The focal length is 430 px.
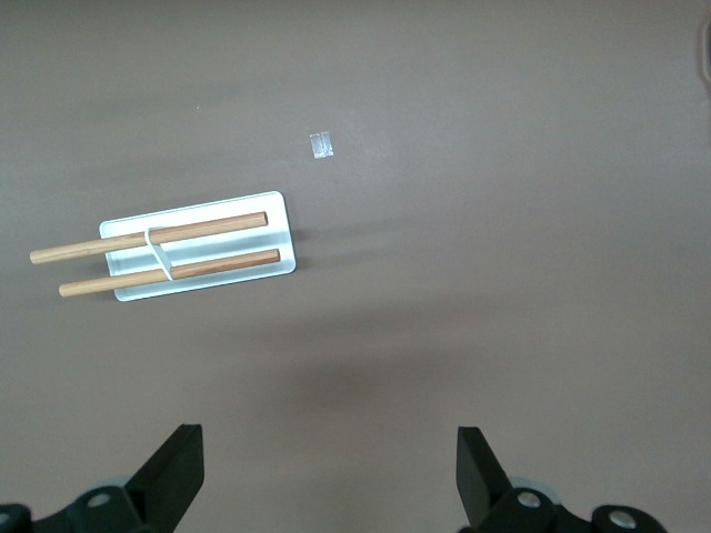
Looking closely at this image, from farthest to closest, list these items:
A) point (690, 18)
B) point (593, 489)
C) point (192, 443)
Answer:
point (593, 489), point (690, 18), point (192, 443)

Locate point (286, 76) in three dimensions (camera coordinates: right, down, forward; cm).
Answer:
(-9.1, -24.3, 53.2)

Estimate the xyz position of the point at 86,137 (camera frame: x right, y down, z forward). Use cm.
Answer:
(-34.4, -16.9, 53.8)

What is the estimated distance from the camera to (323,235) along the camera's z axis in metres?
0.56

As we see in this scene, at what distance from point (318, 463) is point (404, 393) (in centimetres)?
15.5

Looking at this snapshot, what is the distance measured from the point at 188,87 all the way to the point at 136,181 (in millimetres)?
136

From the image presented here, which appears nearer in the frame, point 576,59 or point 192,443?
point 192,443

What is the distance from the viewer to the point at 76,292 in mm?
455

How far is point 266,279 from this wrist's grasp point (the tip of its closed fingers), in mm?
415

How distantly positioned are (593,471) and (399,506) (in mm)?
277

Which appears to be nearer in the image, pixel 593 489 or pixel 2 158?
pixel 2 158

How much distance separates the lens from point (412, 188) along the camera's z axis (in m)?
0.55

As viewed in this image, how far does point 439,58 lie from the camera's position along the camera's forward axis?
1.745 feet

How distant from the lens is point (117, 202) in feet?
1.80

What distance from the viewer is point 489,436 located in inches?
23.23

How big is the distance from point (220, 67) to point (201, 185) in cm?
14.8

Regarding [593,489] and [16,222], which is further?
[593,489]

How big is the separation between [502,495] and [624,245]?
0.56 metres

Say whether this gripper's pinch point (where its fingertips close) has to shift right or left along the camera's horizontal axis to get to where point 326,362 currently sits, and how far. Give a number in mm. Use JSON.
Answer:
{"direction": "left", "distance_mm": 34}

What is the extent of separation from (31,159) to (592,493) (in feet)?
2.87

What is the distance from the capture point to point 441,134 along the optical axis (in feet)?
1.78

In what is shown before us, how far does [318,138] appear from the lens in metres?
0.54

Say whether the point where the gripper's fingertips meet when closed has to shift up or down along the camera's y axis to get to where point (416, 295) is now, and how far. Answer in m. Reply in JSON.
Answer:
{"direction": "up", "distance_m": 0.030}

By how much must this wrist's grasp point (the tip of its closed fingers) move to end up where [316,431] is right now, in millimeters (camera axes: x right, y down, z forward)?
(-48, 156, 422)

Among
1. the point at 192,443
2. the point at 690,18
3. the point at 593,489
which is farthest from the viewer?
the point at 593,489

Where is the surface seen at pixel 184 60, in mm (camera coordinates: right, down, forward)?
(-215, -261, 529)

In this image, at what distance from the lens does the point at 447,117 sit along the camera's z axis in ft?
1.77
